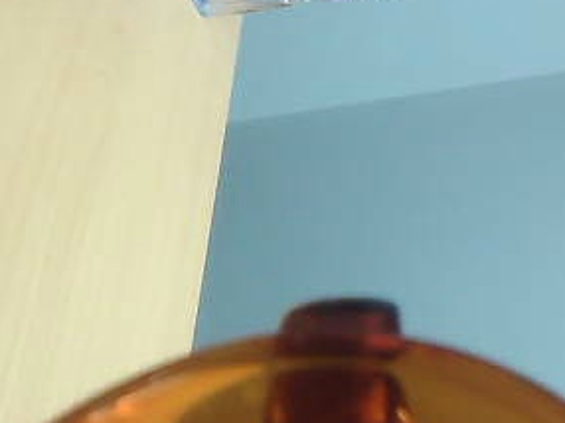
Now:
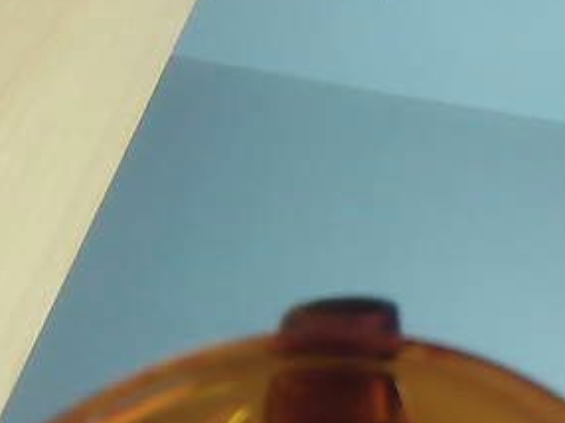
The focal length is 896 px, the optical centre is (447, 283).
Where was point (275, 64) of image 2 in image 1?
[340, 95]
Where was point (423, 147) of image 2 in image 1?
[502, 128]
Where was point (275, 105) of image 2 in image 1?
[351, 134]
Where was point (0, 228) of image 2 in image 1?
[116, 326]
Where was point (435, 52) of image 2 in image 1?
[486, 33]
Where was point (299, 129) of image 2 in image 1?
[380, 149]
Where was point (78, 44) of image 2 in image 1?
[136, 138]
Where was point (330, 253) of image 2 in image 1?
[443, 258]
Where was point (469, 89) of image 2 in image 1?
[530, 58]
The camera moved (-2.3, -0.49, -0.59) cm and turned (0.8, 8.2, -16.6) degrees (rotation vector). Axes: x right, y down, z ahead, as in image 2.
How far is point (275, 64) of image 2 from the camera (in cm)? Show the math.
In image 1: (340, 95)
Lens distortion: small
Without the rotation = (340, 95) rotated by (-0.8, -8.2, 16.6) degrees = (268, 62)
Shift in x = 268 - 275 = -7 px, too small to triangulate
Depth ~ 253.5 cm
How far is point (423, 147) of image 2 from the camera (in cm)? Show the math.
In image 1: (502, 128)
Lens distortion: small
Without the rotation = (502, 128) rotated by (-0.8, -8.2, 16.6) degrees = (415, 145)
Shift in x = 415 - 423 = -8 px, too small to triangulate
Depth ~ 247.9 cm
